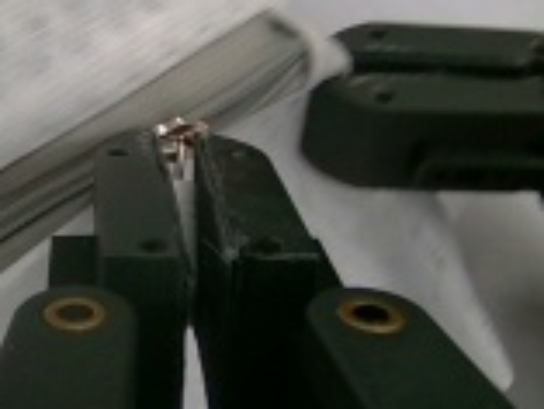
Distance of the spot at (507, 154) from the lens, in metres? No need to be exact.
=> The range from the camera to the spot at (507, 154) is 0.14 m.
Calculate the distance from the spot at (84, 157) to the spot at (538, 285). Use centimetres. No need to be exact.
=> Taking depth into account, the spot at (84, 157) and the spot at (538, 285) are 16 cm apart.
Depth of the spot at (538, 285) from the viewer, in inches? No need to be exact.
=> The camera is separated from the spot at (538, 285) by 9 in.
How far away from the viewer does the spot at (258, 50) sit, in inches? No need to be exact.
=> The distance from the camera to the spot at (258, 50) is 5 in.
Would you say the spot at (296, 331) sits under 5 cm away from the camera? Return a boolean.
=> False
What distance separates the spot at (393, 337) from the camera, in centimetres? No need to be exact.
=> From where the picture was taken, the spot at (393, 337) is about 7 cm away.
